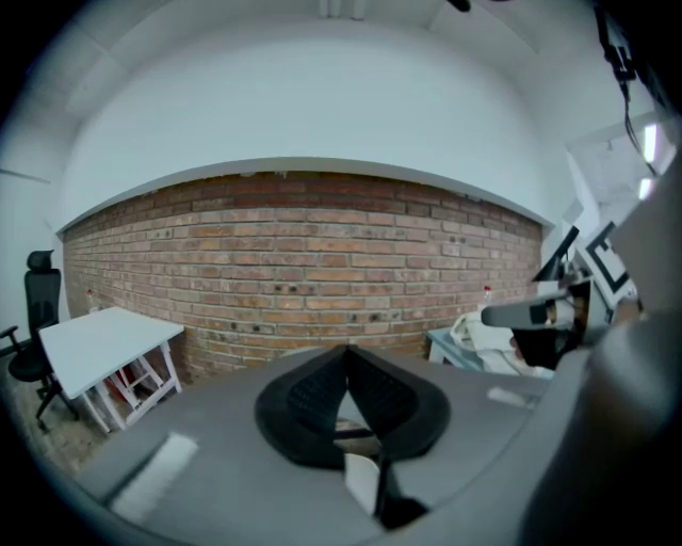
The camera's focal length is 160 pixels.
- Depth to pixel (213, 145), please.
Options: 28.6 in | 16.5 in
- 16.5 in
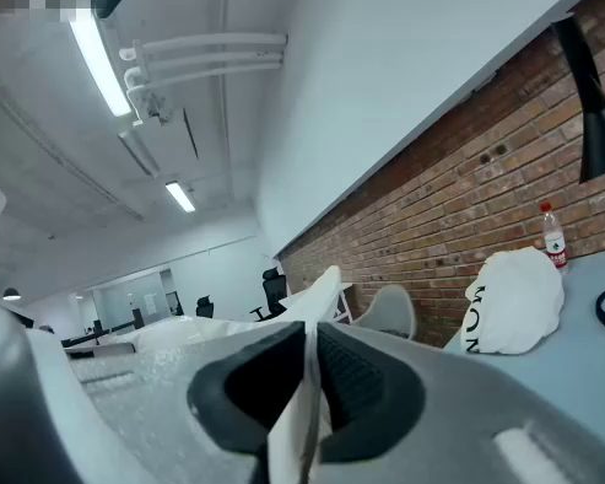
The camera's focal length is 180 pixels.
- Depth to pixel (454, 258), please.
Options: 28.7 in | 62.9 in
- 28.7 in
